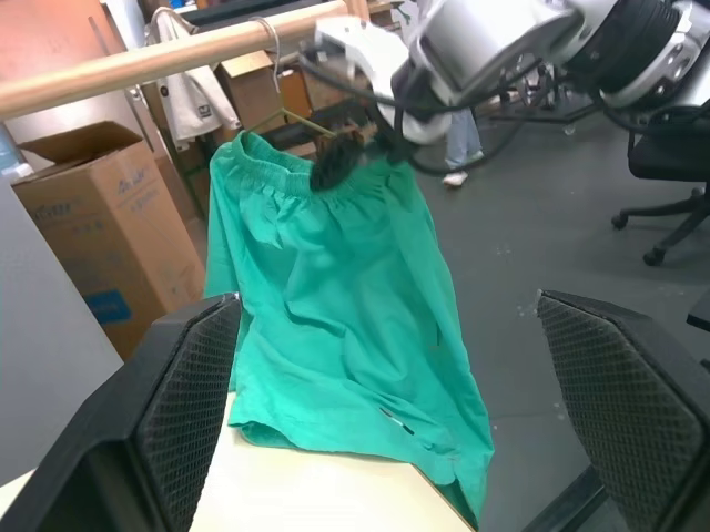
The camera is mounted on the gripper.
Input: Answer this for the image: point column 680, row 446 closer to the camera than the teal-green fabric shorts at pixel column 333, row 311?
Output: yep
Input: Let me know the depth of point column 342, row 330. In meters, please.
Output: about 0.390 meters
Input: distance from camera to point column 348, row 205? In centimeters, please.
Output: about 36.8 centimeters
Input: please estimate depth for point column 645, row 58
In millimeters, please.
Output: about 269 millimeters
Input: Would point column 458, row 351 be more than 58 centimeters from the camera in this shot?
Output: nope
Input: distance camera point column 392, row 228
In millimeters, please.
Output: about 359 millimeters
